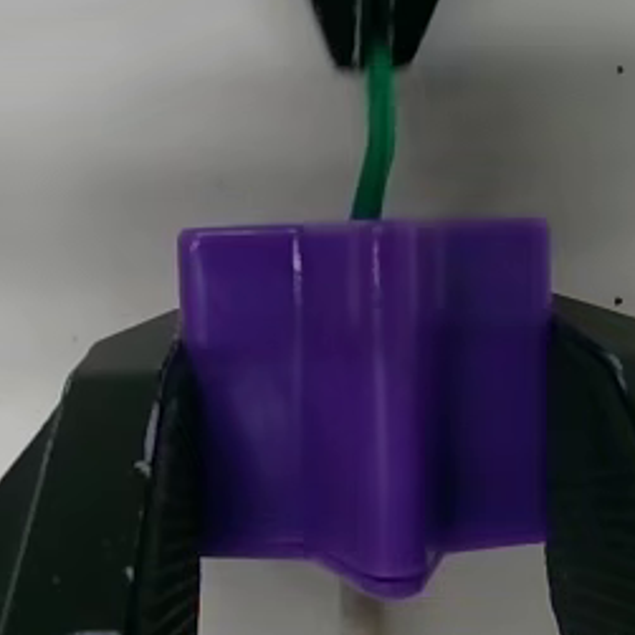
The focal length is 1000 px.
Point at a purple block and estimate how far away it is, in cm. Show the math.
Location: (368, 355)
Edges: (364, 223), (370, 590)
Size in the image = √((370 - 364)² + (590 - 223)²) = 367 px
True size ≈ 3.0 cm
Depth = focal length · true size / size in the image = 1000 · 3.0 / 367 = 8.2 cm
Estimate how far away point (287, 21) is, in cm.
10.2
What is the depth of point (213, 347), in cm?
8.3
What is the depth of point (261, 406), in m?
0.083
